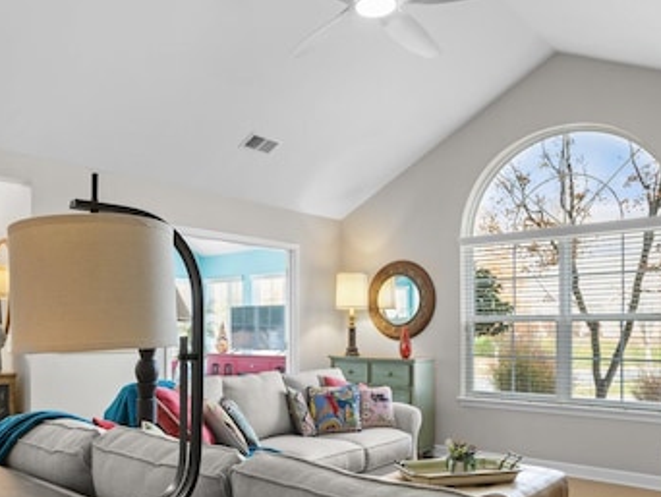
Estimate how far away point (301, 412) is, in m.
4.219
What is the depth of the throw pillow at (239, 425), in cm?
358.8
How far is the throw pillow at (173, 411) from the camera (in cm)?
317.8
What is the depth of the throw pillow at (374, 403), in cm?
445.7
